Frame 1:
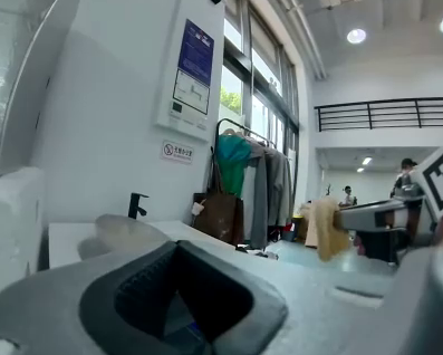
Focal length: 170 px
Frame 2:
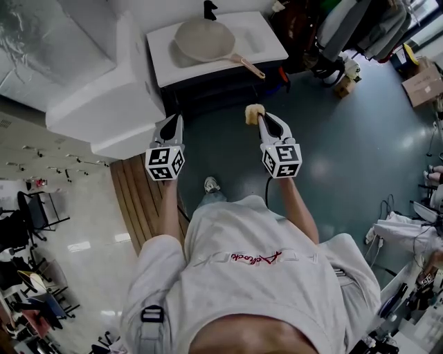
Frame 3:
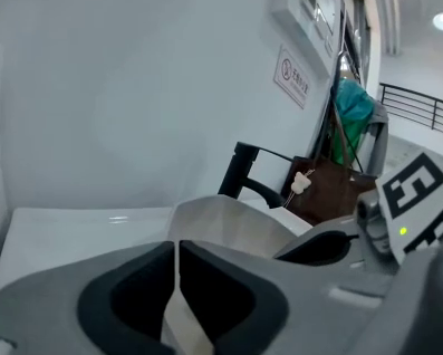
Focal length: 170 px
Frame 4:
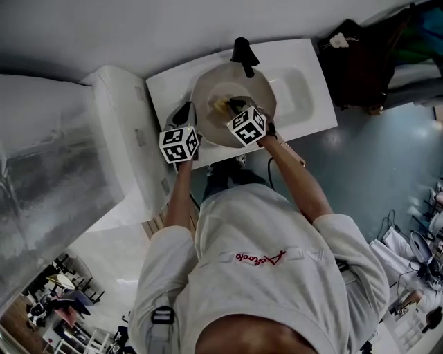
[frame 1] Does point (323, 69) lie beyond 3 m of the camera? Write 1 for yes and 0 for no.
1
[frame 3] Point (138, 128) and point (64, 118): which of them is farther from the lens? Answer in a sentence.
Point (138, 128) is further away.
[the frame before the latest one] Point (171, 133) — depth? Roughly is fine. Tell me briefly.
0.3 m from the camera.
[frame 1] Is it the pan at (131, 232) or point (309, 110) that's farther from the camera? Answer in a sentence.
Point (309, 110) is more distant.
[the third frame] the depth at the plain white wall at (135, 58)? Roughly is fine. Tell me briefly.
About 0.2 m.
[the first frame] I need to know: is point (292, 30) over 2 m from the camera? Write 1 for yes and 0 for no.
1
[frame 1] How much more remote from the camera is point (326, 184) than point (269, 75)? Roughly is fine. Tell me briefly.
About 2.0 m.
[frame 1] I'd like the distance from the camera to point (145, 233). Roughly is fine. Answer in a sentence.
The camera is 0.7 m from point (145, 233).
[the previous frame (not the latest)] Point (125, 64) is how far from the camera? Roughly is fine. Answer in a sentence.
Point (125, 64) sits about 0.2 m away.
